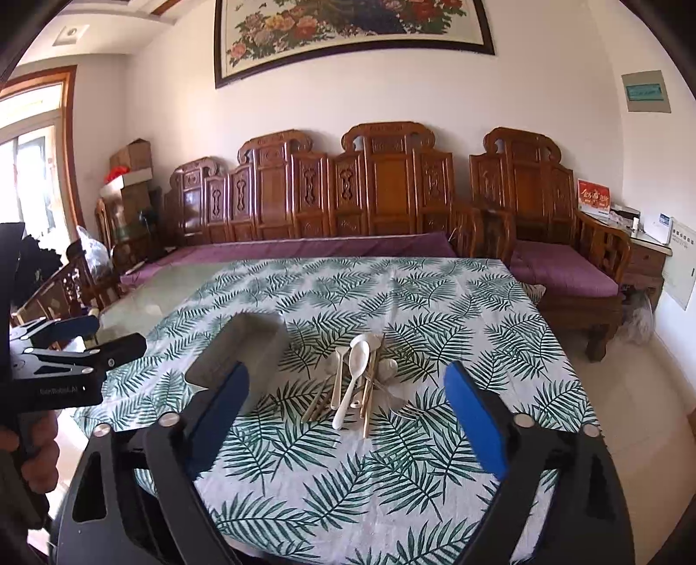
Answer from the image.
nearer to lens (the spot at pixel (x=302, y=338) / the spot at pixel (x=150, y=317)) = the spot at pixel (x=302, y=338)
nearer to lens (the spot at pixel (x=333, y=514) / the spot at pixel (x=452, y=184)) = the spot at pixel (x=333, y=514)
nearer to lens (the spot at pixel (x=389, y=178) / the spot at pixel (x=261, y=202)) = the spot at pixel (x=389, y=178)
